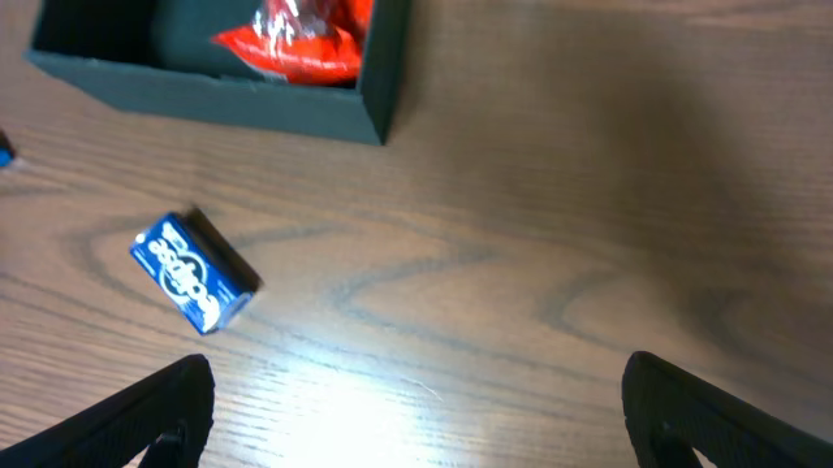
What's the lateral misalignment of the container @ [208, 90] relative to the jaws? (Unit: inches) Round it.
5 left

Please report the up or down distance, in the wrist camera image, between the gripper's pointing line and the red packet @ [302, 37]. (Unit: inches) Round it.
3 up

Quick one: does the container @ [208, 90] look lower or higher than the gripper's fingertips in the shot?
higher

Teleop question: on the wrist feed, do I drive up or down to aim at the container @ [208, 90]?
up

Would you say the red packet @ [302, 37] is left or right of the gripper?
left

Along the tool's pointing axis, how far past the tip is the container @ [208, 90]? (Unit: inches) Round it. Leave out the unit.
7

